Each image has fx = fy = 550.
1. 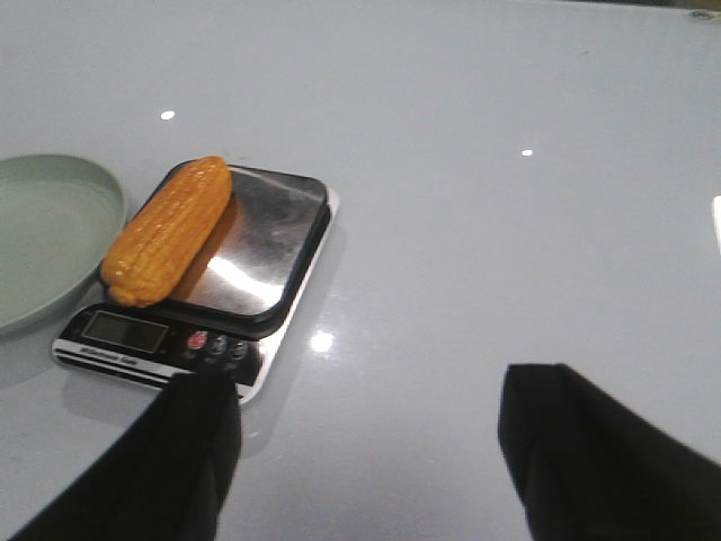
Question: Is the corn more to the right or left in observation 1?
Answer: left

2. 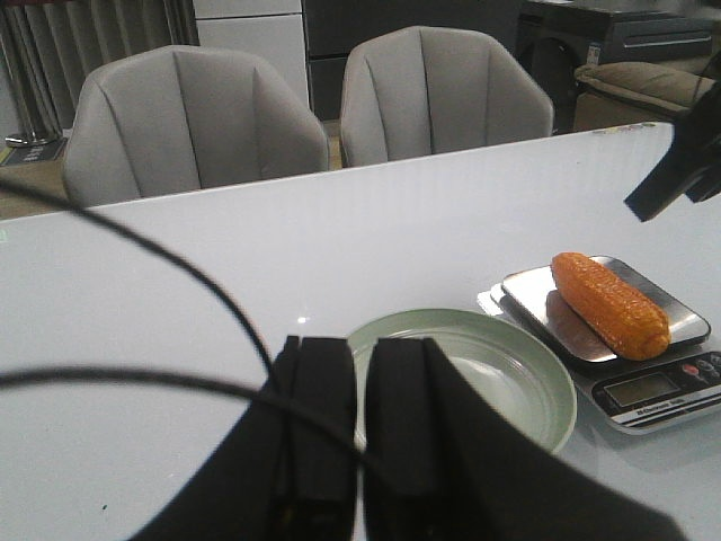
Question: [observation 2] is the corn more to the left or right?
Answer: right

